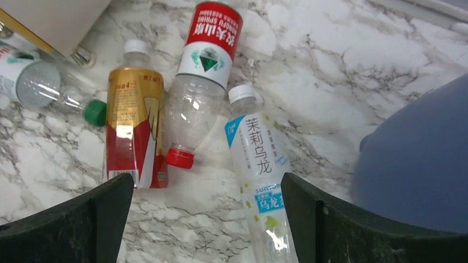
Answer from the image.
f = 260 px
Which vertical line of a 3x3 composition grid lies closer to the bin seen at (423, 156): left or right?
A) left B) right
B
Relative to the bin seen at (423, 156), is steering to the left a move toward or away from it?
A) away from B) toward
A
